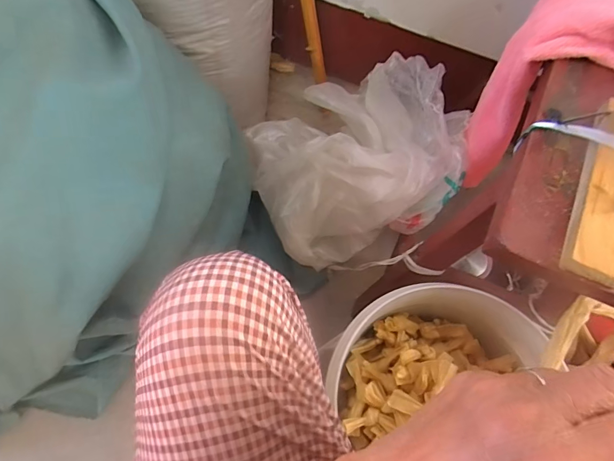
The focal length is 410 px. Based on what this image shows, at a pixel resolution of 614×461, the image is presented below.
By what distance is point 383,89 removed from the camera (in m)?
0.655

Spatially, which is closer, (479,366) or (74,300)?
(74,300)

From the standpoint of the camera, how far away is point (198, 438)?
0.264 metres

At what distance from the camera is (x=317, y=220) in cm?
59.0

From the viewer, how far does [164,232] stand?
0.453 metres

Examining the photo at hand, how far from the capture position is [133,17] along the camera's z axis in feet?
1.339

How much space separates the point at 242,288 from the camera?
0.899ft

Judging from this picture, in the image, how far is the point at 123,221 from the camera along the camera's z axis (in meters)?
0.385

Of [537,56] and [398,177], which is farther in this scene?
[398,177]

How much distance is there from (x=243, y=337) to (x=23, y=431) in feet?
2.037

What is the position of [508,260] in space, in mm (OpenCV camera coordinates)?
(173, 26, 353)

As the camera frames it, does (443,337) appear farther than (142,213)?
Yes

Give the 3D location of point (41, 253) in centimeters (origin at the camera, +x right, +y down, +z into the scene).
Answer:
(-22.6, 1.9, 35.1)

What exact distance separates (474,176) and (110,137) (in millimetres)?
422

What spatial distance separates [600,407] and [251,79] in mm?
665

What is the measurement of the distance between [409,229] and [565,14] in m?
0.290

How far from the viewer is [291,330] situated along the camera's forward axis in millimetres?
300

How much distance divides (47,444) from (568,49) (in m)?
0.875

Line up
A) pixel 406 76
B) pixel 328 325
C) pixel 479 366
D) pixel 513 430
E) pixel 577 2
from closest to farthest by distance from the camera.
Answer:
pixel 513 430, pixel 577 2, pixel 479 366, pixel 406 76, pixel 328 325

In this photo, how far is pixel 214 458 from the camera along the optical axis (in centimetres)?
26.7

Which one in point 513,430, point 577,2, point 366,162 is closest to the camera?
point 513,430

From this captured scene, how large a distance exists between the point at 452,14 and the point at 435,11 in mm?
30

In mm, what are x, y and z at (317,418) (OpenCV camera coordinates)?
(8, 140, 306)
